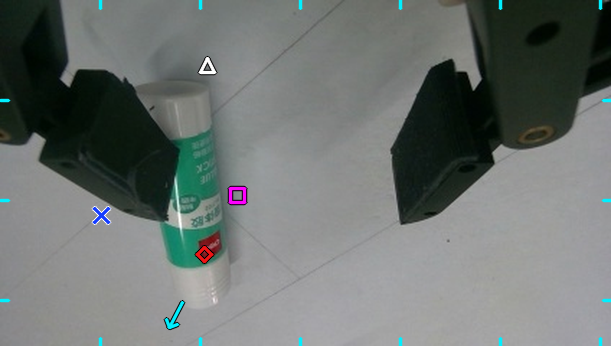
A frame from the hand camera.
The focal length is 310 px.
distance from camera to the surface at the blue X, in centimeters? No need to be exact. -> 15
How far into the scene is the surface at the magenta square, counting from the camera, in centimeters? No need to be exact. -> 14
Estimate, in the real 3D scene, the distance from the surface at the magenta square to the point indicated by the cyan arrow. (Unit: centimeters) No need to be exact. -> 11
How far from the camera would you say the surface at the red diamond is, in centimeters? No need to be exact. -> 13
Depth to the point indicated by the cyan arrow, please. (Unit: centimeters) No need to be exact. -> 19
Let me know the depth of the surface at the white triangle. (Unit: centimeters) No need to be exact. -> 12
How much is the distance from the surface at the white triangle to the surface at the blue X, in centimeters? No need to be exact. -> 9
